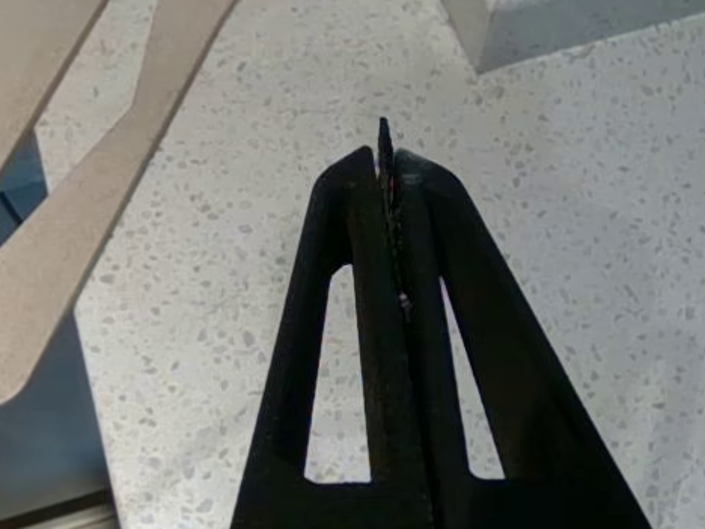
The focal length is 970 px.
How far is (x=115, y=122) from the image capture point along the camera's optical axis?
1.192ft

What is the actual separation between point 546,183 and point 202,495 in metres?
0.17

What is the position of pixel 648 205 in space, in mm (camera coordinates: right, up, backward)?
(109, 22, -364)

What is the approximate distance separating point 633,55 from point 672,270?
3.63 inches

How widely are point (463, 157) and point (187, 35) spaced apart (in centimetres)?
12.0

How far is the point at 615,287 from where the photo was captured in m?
0.35

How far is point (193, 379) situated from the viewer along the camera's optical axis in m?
0.33

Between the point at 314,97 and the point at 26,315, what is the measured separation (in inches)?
5.33

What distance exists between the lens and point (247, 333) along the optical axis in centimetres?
33.6

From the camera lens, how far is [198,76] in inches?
14.73

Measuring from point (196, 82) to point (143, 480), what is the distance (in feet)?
0.50

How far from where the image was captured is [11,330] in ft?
1.08

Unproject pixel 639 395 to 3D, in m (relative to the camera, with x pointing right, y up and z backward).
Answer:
(0.096, -0.044, -0.336)

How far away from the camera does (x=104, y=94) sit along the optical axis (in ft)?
1.21

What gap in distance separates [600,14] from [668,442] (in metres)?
0.16

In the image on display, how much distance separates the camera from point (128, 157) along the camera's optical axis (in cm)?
35.7

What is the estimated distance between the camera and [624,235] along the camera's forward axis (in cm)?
35.8

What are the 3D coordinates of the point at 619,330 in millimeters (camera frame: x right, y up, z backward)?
(92, -23, -345)
